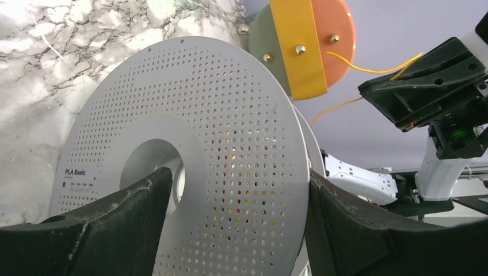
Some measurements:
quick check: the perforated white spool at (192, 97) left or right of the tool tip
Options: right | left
left
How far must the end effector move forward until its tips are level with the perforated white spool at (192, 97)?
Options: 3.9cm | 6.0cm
3.9cm
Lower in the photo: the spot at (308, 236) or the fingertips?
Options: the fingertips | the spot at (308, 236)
the spot at (308, 236)
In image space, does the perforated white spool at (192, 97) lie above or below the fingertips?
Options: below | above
above
